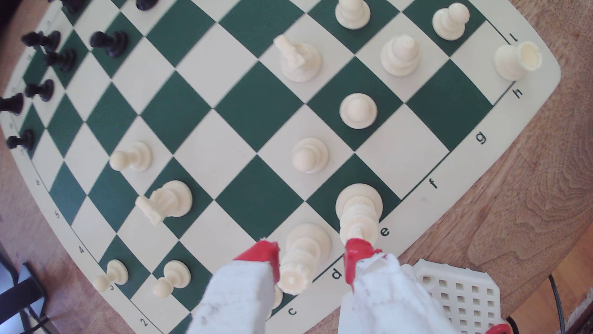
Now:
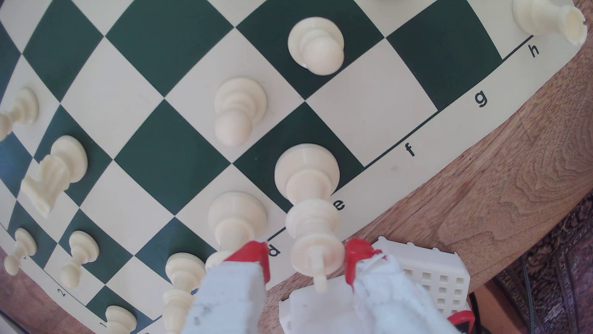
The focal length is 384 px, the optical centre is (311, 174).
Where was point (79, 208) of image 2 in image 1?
[178, 240]
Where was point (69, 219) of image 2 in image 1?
[167, 251]
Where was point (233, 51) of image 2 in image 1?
[305, 120]
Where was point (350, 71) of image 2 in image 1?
[384, 129]
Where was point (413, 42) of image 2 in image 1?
[424, 104]
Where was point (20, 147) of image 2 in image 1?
[129, 189]
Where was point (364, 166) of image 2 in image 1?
[401, 199]
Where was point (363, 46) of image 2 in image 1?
[391, 110]
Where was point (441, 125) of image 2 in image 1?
[454, 162]
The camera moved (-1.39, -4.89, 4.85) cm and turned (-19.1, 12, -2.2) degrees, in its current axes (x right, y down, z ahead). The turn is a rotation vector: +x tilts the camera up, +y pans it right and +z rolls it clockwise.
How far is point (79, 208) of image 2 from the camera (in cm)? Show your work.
In image 1: (178, 240)
Lens distortion: too large to triangulate
Depth by eye ≈ 14.6 cm
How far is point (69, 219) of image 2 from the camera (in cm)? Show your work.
In image 1: (167, 251)
Lens distortion: too large to triangulate
Depth by eye ≈ 14.9 cm
